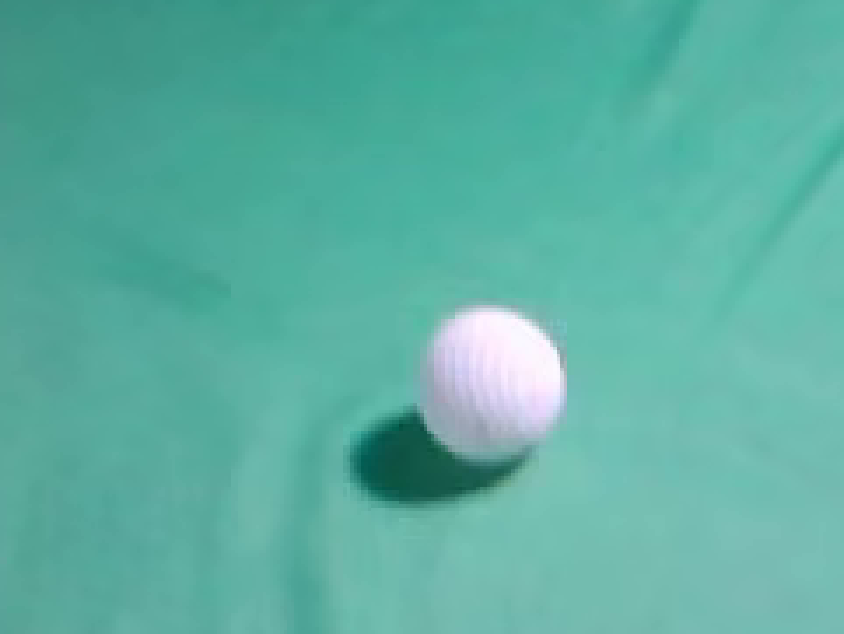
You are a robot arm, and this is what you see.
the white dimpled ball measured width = 3.9 centimeters
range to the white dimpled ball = 45.1 centimeters
